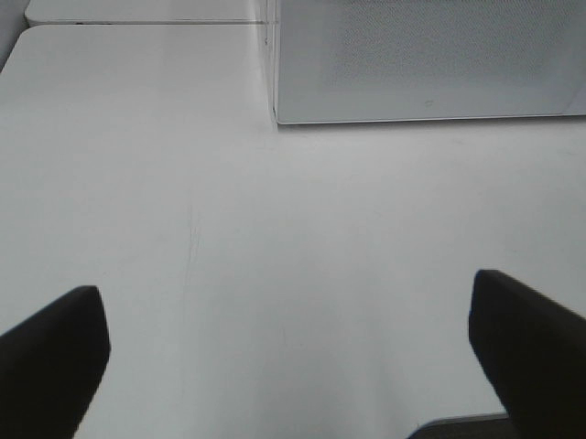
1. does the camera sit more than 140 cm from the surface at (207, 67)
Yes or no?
No
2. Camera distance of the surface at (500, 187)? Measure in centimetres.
47.9
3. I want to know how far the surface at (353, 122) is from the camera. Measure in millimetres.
518
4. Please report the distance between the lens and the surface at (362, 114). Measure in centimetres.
51.1
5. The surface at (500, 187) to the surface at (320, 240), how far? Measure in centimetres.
20.5
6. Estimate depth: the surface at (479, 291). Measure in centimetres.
11.7
